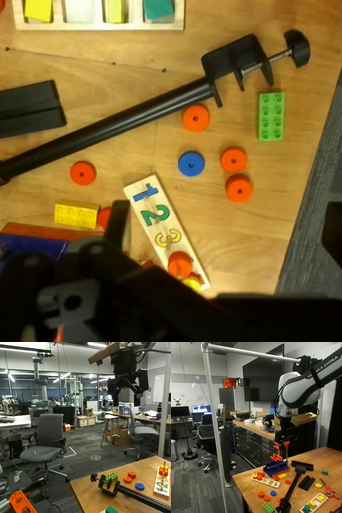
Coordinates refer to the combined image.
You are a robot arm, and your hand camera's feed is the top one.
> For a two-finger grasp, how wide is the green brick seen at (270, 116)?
3.5 cm
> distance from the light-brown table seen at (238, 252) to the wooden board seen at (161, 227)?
13.1 cm
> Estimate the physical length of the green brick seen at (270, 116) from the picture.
6.4 cm
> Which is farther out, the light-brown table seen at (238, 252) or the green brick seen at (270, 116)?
the light-brown table
